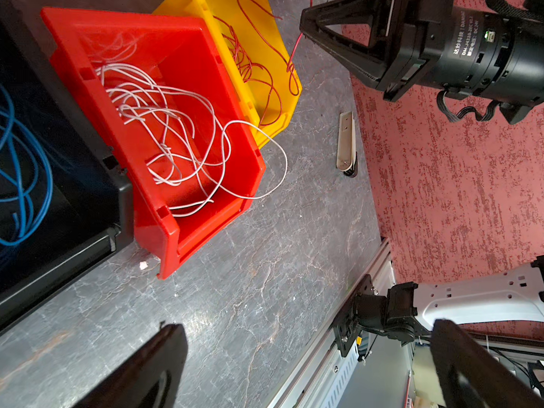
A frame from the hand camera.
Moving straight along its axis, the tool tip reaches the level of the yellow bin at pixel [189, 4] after 21.9 centimetres.
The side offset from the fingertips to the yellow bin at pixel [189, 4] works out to 10.8 centimetres left.
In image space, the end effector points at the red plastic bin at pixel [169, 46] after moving up.
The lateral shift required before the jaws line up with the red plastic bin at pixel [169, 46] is 12.6 centimetres left.
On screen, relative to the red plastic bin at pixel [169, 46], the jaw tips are lower.
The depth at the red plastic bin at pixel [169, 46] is 23.5 centimetres.
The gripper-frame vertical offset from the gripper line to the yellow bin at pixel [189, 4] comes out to 12.1 centimetres up.
